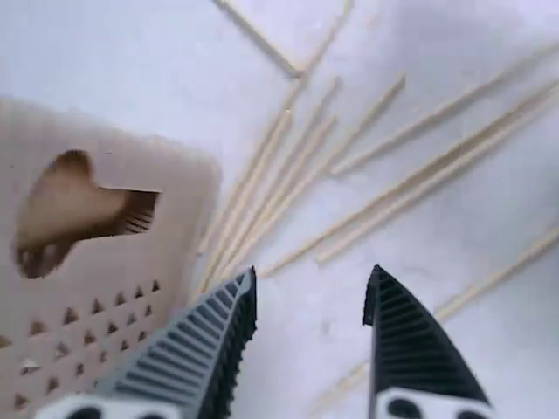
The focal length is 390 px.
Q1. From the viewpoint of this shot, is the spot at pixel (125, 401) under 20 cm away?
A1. Yes

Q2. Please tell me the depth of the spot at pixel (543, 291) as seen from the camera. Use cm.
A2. 20.0 cm

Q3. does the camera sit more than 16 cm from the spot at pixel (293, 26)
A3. Yes

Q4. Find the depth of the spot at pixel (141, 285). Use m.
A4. 0.213 m

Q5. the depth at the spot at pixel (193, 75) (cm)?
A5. 26.6 cm

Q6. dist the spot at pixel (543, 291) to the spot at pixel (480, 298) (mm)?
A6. 30 mm

